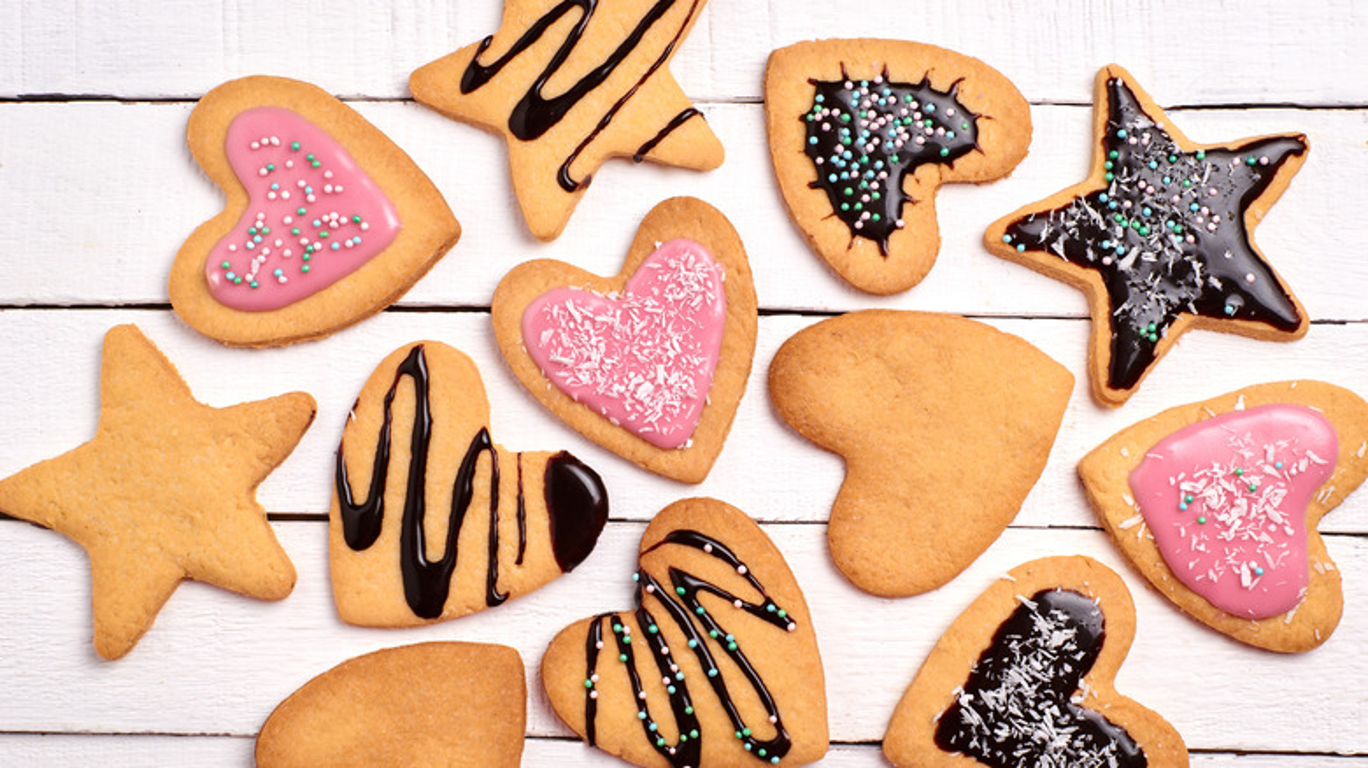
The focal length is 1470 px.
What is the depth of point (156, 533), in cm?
33.2
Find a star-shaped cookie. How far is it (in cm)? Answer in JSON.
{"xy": [1161, 237], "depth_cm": 33.8}
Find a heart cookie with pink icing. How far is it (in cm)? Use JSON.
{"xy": [302, 218], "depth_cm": 33.8}
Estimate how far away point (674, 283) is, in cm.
33.5
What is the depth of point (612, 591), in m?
0.34
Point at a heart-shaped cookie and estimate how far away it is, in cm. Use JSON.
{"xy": [921, 437], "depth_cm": 33.3}
